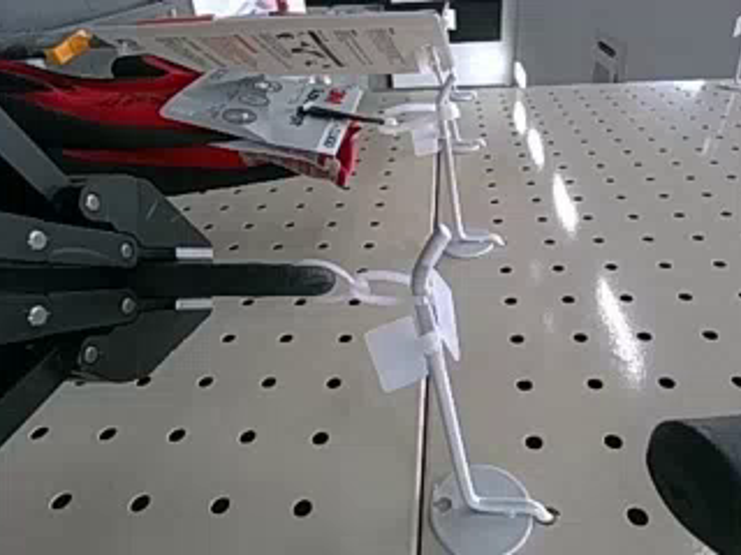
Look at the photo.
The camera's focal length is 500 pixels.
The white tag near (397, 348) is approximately 1.4 cm in width.
